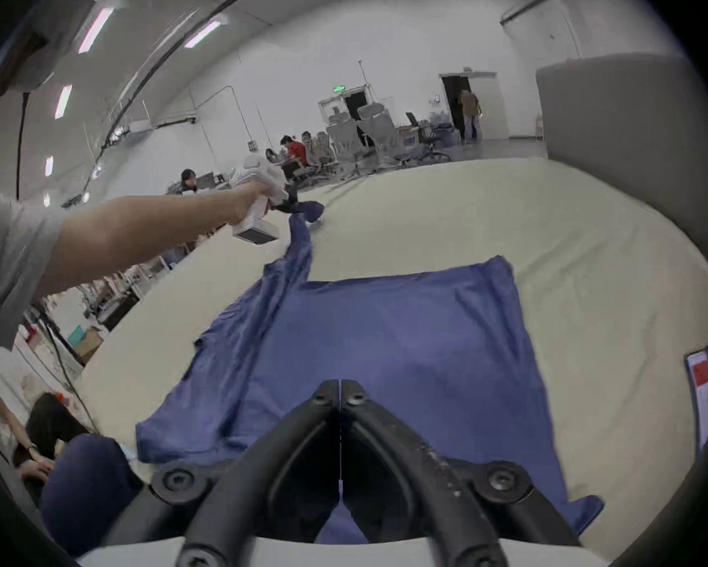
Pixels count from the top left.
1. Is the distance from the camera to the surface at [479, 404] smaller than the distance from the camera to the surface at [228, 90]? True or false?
True
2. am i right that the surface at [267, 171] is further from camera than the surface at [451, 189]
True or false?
False
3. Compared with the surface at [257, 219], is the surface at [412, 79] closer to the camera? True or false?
False
